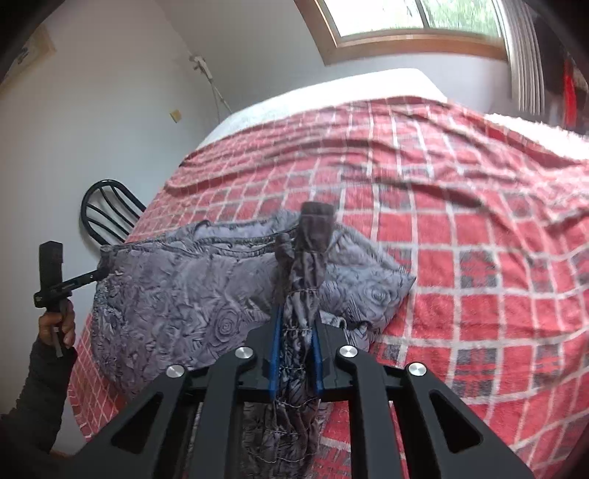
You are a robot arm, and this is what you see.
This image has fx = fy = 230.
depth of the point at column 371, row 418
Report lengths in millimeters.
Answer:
45
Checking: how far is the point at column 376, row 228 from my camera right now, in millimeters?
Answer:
245
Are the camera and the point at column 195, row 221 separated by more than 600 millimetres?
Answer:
No.
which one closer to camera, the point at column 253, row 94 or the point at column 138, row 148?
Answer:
point at column 138, row 148
